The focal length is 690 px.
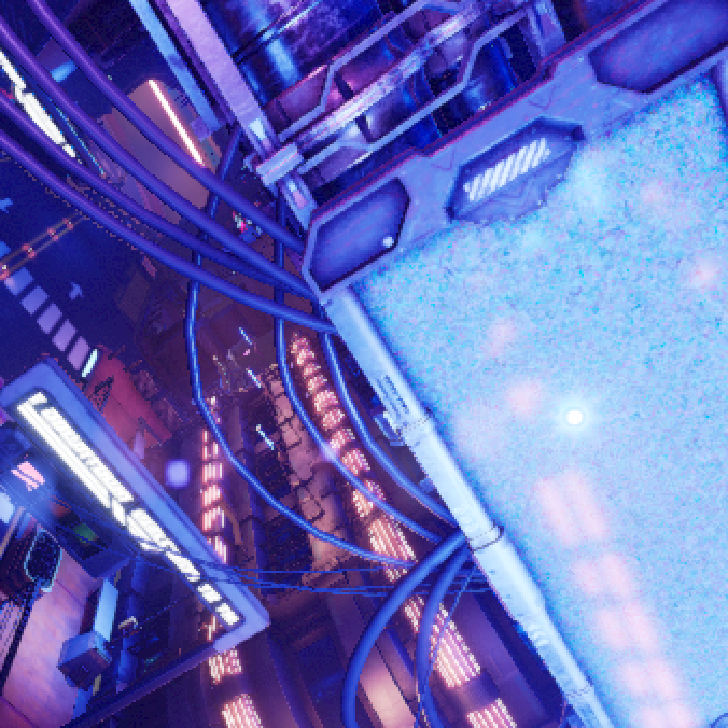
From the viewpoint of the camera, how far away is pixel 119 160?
225 inches

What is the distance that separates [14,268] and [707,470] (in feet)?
104

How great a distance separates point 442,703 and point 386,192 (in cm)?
1252

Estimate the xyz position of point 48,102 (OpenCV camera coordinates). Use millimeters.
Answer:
(-9246, -7479, 20115)

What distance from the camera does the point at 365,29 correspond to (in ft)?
19.2

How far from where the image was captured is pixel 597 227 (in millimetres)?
5346

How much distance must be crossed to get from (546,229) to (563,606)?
3.64 m

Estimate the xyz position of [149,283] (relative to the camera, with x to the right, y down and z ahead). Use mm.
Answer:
(-18454, -6634, 58076)

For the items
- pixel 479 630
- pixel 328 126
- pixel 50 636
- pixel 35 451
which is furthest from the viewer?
pixel 50 636

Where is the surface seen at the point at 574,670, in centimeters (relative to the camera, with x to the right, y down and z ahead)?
(207, 311, 692)

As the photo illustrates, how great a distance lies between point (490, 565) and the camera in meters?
6.26

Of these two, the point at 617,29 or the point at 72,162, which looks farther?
the point at 72,162

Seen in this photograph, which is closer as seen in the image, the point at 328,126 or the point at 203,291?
the point at 328,126

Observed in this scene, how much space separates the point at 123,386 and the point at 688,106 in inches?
1302

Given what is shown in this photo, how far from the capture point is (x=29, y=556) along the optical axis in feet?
53.6

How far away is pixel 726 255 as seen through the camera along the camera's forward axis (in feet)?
18.0

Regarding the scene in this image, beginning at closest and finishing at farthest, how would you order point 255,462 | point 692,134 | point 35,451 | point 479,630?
point 692,134
point 35,451
point 479,630
point 255,462

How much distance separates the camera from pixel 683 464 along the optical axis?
6.18m

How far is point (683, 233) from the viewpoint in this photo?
5.41 m

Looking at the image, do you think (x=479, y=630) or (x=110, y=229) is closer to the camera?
(x=110, y=229)

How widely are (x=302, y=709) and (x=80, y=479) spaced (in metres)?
8.66

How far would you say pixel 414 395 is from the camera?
5657mm

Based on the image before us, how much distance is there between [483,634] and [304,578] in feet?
14.6
